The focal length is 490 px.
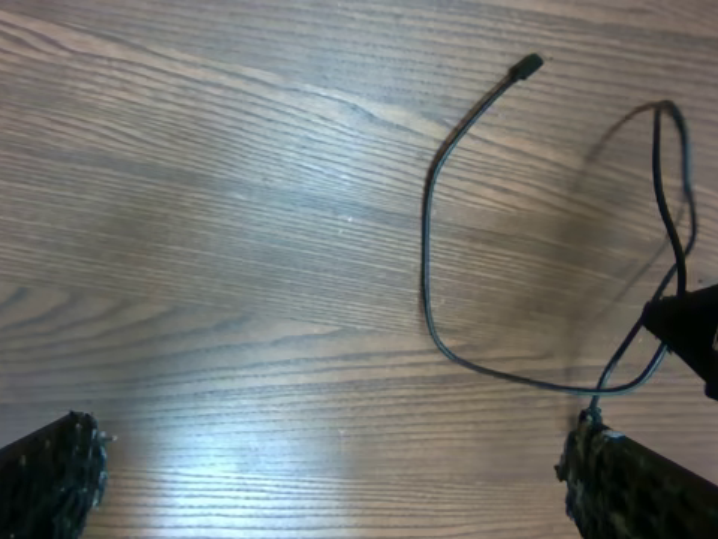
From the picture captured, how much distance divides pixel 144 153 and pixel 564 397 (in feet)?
1.260

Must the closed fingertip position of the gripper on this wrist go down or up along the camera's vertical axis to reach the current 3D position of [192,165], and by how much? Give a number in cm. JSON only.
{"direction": "up", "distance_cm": 10.2}

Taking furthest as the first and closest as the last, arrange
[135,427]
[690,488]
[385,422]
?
[385,422]
[135,427]
[690,488]

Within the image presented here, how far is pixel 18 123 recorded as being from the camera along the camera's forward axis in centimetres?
28.4

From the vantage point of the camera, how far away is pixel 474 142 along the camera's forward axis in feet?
1.198

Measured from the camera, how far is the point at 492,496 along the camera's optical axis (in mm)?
421

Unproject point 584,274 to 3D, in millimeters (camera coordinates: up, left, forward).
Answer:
(-4, -186, 410)

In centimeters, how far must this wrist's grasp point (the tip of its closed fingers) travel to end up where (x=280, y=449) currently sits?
29.1

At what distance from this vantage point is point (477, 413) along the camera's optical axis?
0.404 meters

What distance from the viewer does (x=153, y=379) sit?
330 millimetres

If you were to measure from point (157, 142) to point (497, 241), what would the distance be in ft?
0.839

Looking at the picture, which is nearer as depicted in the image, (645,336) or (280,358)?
(280,358)

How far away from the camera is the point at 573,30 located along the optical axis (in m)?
0.372

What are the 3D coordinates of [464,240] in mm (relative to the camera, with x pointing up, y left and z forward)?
(22, -80, 375)

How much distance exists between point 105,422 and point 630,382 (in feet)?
1.420

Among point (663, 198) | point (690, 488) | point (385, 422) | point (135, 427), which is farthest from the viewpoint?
point (663, 198)

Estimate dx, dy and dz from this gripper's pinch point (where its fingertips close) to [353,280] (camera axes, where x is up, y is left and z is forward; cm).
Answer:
(2.6, -0.1, 26.2)

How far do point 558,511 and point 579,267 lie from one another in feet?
0.734

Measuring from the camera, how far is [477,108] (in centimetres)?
36.1

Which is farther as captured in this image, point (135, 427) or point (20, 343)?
point (135, 427)

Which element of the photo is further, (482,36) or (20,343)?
(482,36)

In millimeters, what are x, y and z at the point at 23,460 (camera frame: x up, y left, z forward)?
(-29, 52, 72)

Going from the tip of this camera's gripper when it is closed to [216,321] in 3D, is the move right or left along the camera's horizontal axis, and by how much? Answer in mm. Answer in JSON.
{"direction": "left", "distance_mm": 95}

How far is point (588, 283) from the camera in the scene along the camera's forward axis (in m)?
0.413

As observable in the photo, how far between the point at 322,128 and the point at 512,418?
28.2 centimetres

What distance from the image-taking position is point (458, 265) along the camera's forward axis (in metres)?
0.378

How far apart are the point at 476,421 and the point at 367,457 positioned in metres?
0.096
